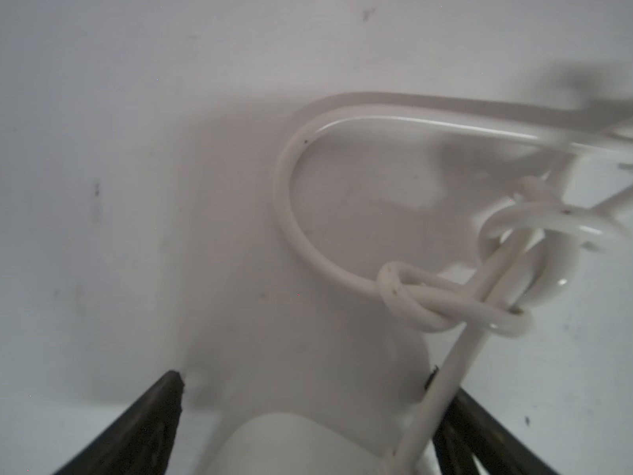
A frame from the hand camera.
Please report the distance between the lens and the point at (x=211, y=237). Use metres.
approx. 0.093 metres
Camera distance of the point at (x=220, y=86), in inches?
approx. 3.5 inches
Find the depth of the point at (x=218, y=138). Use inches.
approx. 3.5 inches
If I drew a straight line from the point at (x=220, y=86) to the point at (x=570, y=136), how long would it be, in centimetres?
approx. 11.4 centimetres
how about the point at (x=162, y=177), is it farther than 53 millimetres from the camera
yes
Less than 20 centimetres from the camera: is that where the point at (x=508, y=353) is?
yes
